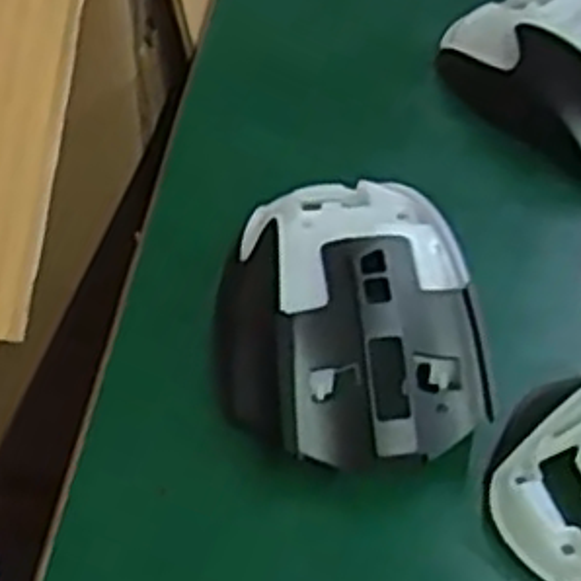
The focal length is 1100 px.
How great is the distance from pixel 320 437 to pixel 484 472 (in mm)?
46

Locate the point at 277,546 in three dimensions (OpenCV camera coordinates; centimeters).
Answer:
(-0.3, 7.0, 29.6)

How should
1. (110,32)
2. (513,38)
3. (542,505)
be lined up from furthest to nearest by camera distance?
1. (110,32)
2. (513,38)
3. (542,505)

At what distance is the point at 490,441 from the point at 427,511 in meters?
0.025

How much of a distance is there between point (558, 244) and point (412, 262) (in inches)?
3.12

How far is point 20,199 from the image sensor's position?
0.357 metres

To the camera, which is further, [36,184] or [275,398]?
[36,184]

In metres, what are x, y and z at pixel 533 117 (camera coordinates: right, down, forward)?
(0.083, -0.058, 0.400)

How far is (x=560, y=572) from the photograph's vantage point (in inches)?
10.98

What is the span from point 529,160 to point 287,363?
0.458ft

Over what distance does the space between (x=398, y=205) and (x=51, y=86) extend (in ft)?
0.408

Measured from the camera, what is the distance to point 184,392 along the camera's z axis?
33.9 cm

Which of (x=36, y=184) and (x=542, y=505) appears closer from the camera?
(x=542, y=505)

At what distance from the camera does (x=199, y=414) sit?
327mm

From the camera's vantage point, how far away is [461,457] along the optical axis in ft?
1.007

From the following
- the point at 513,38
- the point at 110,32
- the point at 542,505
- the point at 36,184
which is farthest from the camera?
the point at 110,32

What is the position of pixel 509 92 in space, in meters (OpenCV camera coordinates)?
(0.075, -0.068, 0.405)

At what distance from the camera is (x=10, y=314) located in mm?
346

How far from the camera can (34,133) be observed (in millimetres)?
367

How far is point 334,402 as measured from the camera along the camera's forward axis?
0.301 metres

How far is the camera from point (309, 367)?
0.304 m

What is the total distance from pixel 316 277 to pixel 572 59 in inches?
5.27

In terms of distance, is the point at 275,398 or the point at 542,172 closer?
the point at 275,398
